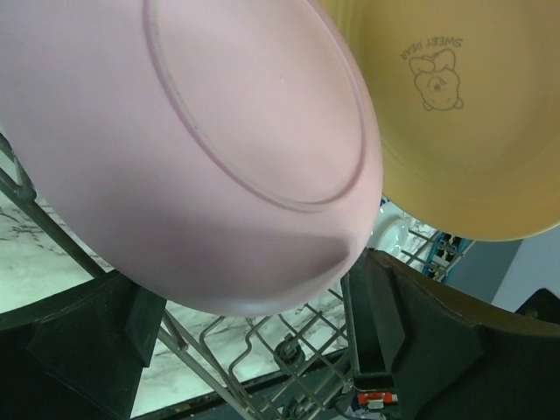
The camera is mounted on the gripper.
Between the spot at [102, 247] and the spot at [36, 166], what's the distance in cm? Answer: 2.8 cm
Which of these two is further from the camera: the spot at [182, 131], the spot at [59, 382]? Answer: the spot at [182, 131]
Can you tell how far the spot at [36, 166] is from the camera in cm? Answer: 9.3 cm
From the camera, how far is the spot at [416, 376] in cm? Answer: 9.7 cm
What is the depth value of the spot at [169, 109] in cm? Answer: 9.9 cm
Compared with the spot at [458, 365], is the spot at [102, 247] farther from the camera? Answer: yep
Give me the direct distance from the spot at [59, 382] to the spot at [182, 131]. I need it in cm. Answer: 7.0 cm
